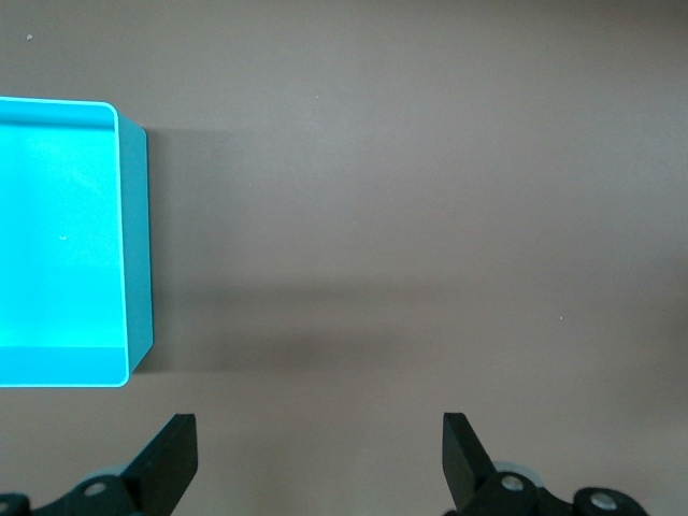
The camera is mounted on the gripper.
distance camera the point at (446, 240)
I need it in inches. around 23.0 in
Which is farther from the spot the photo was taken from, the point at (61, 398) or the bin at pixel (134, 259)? the point at (61, 398)
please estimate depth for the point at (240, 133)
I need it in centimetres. around 53.7 cm
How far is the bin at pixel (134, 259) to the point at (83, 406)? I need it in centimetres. around 25.3 cm
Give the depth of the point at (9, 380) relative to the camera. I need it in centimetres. around 48.0 cm
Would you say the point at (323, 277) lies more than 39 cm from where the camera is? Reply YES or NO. YES
